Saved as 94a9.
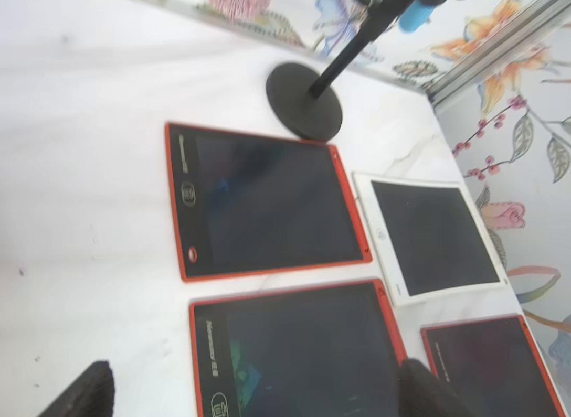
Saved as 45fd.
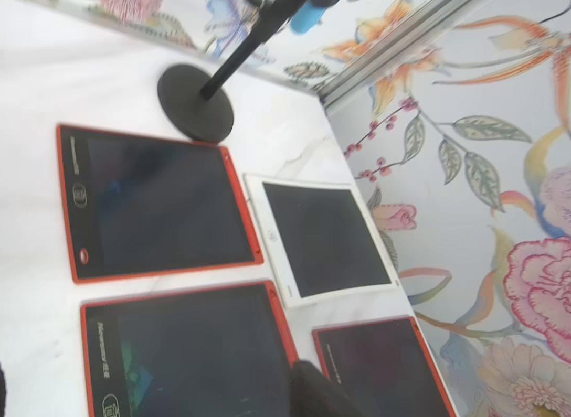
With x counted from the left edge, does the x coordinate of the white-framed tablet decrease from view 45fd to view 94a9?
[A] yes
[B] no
B
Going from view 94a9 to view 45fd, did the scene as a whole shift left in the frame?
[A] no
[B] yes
B
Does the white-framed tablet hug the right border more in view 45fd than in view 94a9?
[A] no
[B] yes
A
